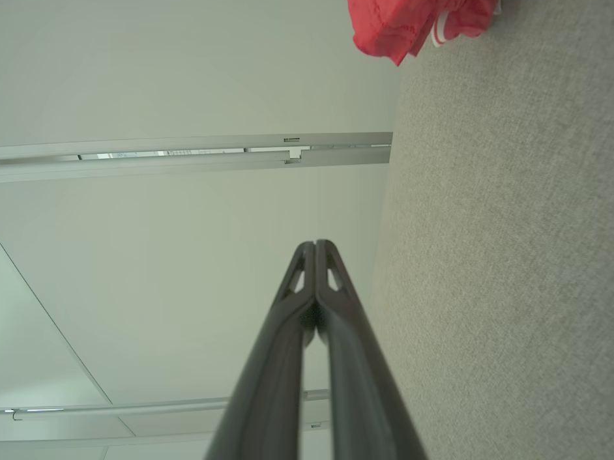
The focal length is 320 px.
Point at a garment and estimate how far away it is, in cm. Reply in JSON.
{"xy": [410, 17], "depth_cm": 15.6}
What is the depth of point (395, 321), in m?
0.392
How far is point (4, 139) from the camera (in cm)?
61.8
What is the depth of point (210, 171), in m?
0.676
